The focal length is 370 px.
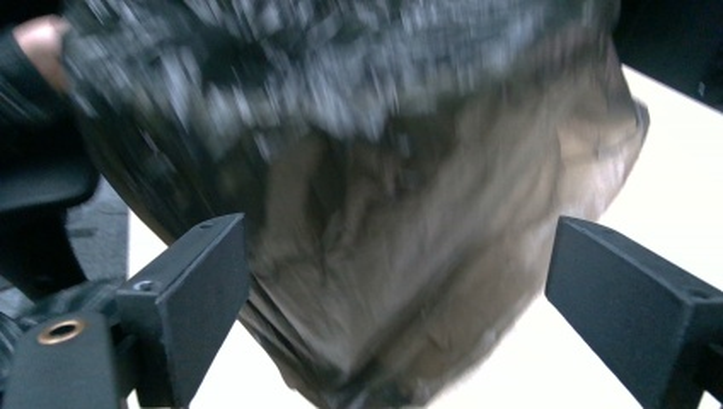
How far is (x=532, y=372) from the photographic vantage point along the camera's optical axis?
0.232m

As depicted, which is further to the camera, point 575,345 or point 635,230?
point 635,230

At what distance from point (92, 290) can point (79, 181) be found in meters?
0.113

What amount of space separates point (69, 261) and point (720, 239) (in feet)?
2.172

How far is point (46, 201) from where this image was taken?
14.11 inches

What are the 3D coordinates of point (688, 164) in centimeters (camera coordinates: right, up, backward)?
(30.7, 3.9, -34.3)

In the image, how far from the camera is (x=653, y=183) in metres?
0.330

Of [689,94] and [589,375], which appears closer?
[589,375]

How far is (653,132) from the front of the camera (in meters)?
0.378

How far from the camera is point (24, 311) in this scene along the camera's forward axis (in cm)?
35.8

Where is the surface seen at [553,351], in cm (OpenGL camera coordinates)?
(12.6, -9.5, -23.9)

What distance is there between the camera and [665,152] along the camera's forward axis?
356mm

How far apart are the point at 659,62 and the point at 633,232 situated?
141.2cm

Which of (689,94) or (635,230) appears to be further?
(689,94)

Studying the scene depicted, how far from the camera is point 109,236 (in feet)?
3.835

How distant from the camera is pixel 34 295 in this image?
1.501 ft

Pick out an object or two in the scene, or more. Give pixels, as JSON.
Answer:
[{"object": "crinkled bag", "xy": [384, 212]}]

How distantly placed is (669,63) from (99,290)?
172.4cm
